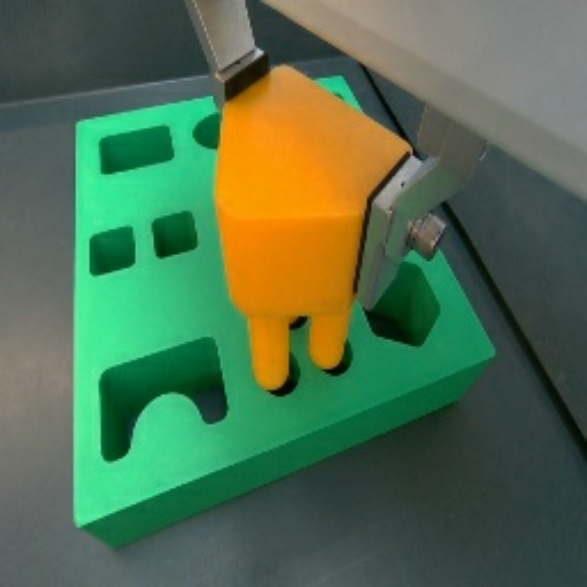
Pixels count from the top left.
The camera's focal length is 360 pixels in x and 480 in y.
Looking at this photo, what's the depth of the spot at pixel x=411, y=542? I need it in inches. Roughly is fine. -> 8 in
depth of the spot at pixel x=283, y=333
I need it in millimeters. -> 159 mm
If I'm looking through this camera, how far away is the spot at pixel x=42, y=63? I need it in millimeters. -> 349 mm
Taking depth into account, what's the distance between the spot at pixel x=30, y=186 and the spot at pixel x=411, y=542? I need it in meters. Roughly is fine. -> 0.36 m
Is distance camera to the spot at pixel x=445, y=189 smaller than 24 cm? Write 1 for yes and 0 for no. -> 1
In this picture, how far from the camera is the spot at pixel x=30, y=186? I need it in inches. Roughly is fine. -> 12 in
